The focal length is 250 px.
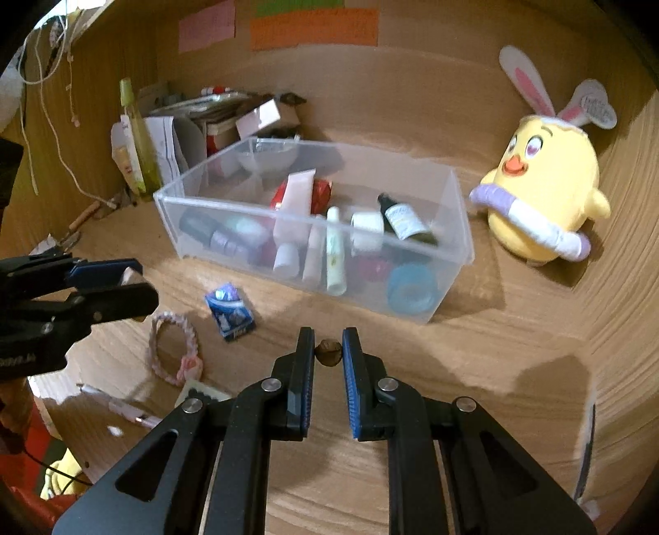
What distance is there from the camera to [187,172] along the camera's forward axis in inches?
8.47

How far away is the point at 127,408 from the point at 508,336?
0.995 ft

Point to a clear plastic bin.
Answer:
(419,280)

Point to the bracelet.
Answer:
(175, 346)

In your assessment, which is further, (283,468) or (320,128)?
(320,128)

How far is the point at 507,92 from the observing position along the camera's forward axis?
0.209 metres

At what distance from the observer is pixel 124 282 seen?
127mm

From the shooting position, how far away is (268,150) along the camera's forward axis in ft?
0.959

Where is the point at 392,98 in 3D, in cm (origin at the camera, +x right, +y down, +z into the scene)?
(9.5, -24.8, 28.8)

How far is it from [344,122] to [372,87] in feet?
0.240

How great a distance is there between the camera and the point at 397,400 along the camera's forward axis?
0.230 feet

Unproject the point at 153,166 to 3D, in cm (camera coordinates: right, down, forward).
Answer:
(-27.8, -17.5, 31.8)

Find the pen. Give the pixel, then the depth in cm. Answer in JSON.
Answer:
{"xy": [128, 410], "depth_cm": 11.8}

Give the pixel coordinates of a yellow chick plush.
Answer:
(544, 198)

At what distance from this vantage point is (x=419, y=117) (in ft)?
0.964

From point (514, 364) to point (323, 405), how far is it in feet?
0.506

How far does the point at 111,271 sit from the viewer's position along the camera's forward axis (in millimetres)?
127

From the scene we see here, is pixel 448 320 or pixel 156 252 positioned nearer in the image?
pixel 448 320

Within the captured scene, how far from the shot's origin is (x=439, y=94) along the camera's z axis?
10.16 inches

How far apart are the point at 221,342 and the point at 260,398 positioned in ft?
0.391

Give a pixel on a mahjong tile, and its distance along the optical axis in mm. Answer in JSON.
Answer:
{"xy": [202, 393], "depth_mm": 133}
